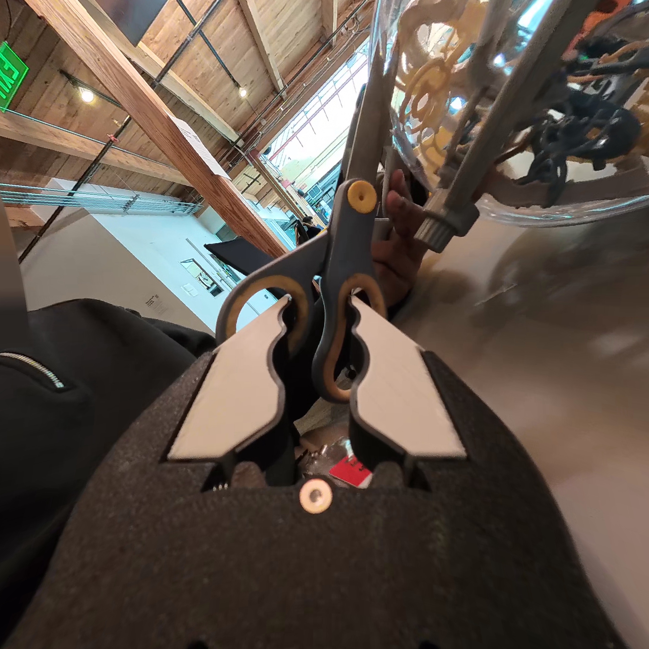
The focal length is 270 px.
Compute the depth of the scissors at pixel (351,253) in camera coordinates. That's 0.133 m.
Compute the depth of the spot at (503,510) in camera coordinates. That's 0.054 m.
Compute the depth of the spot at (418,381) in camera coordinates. That's 0.083 m.
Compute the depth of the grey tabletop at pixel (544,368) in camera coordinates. That's 0.119 m.
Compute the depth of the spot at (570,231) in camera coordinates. That's 0.180 m.
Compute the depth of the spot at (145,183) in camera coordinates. That's 4.510 m.
